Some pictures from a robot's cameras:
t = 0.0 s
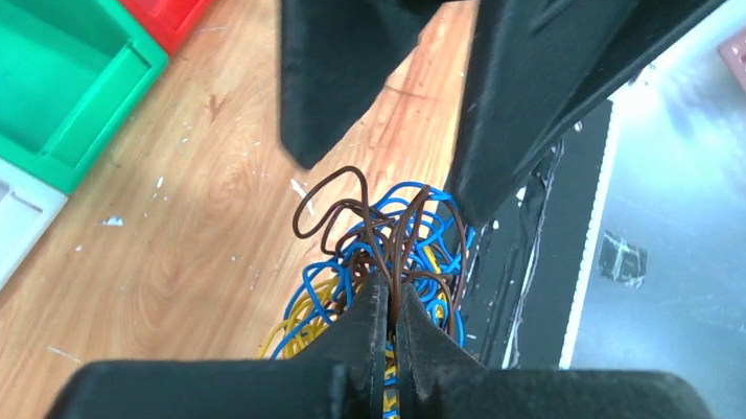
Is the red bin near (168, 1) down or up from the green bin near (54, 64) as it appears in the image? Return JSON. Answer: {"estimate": "up"}
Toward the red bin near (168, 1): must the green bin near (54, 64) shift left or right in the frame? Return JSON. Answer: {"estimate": "right"}
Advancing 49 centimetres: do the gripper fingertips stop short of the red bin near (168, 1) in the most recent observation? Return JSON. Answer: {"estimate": false}
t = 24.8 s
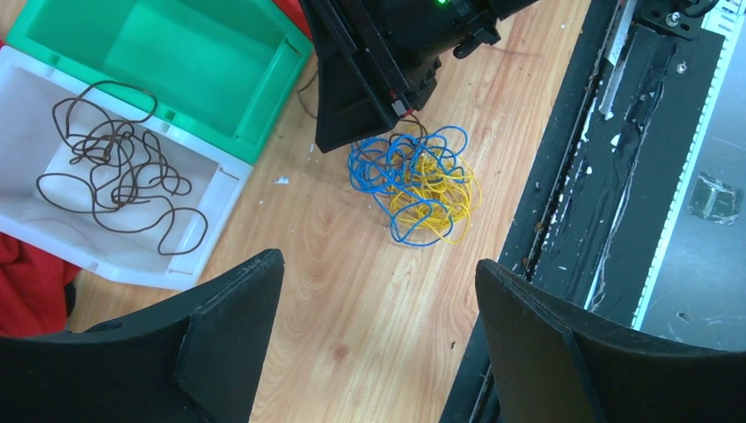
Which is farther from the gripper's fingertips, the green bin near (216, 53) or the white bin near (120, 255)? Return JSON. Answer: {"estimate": "green bin"}
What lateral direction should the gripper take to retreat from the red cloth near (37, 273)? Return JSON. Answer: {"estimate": "right"}
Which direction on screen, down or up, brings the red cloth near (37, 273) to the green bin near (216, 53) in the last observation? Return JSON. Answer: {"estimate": "up"}
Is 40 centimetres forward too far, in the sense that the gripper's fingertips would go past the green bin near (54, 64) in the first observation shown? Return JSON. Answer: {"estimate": true}
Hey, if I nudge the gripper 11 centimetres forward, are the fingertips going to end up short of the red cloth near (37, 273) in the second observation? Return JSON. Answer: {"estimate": false}
